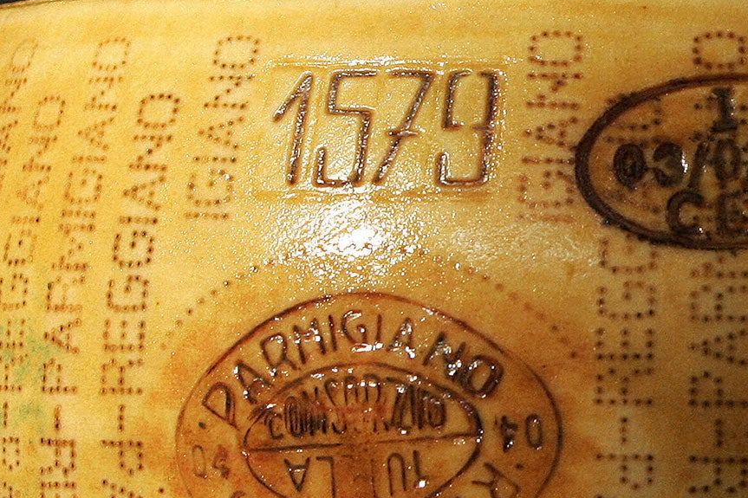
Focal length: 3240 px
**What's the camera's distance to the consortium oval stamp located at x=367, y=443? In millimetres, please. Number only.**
847

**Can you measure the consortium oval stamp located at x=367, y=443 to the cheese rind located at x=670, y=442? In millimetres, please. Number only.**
81

